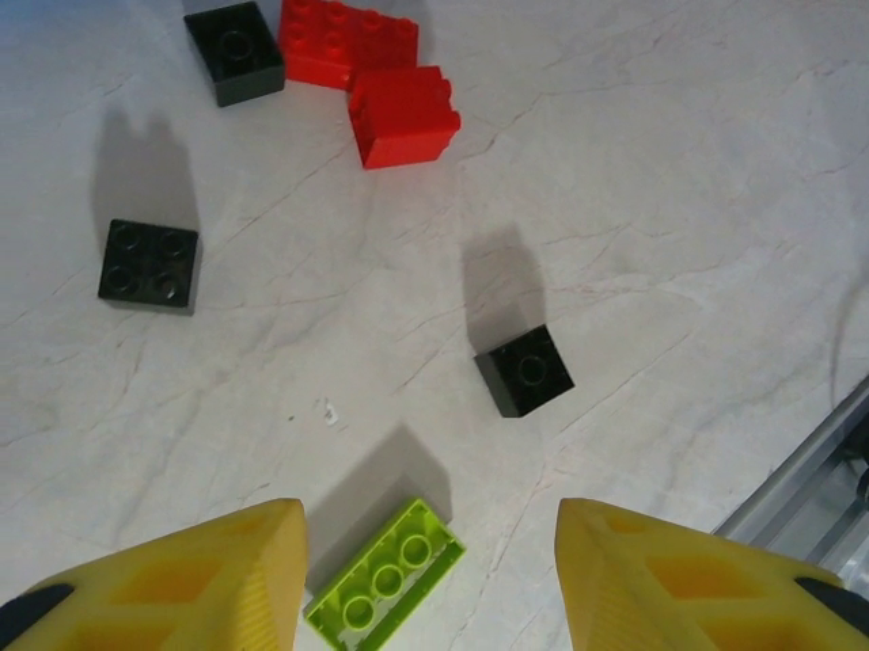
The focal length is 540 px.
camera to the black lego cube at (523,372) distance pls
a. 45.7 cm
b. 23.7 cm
b. 23.7 cm
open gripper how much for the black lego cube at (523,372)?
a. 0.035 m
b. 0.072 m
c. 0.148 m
a. 0.035 m
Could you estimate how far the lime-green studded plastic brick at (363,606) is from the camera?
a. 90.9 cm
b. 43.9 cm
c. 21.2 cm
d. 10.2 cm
c. 21.2 cm
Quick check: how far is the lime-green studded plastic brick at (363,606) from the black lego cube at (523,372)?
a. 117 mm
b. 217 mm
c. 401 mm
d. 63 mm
a. 117 mm
